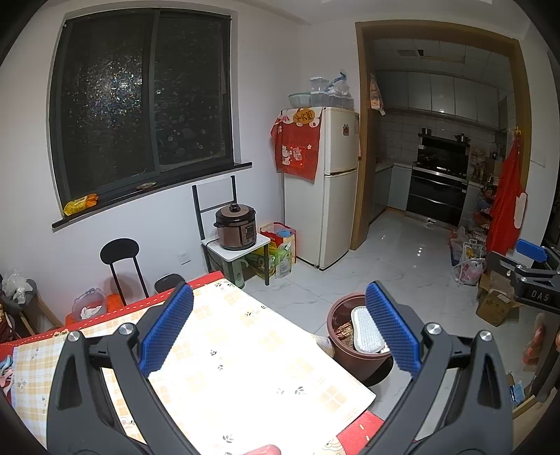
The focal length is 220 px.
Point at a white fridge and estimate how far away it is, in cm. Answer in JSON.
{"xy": [321, 181], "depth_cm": 157.8}
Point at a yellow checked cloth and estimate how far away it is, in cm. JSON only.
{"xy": [245, 363], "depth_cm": 42.1}
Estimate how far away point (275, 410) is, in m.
0.313
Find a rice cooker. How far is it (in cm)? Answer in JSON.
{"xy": [235, 225], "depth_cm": 133.6}
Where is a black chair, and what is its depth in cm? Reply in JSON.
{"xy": [119, 251], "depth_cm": 90.0}
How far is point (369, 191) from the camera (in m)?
2.017
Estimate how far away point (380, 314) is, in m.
0.090
